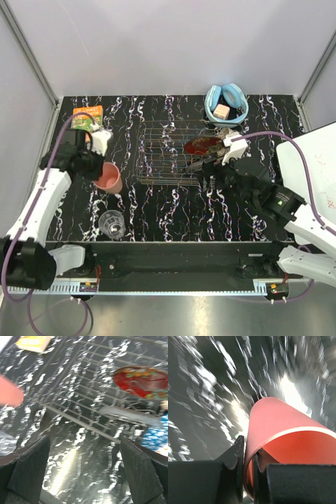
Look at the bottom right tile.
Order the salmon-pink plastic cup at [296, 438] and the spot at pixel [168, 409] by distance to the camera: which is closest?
The salmon-pink plastic cup at [296, 438] is nearer the lens.

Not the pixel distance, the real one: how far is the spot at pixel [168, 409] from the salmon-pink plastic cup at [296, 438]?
They're about 25.7cm apart.

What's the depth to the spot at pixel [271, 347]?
Roughly 24.6cm.

